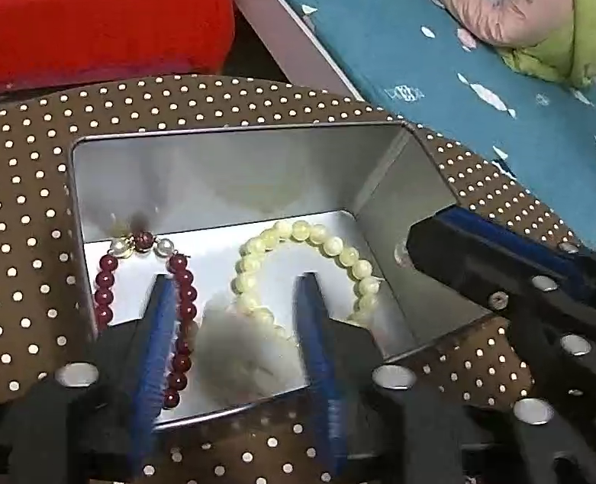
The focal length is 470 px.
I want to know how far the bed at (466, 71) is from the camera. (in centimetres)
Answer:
About 107.5 centimeters
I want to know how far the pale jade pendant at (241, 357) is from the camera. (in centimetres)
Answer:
About 19.1 centimeters
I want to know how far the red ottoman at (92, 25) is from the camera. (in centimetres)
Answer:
About 96.3 centimeters
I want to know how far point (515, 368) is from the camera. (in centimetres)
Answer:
About 23.8 centimeters
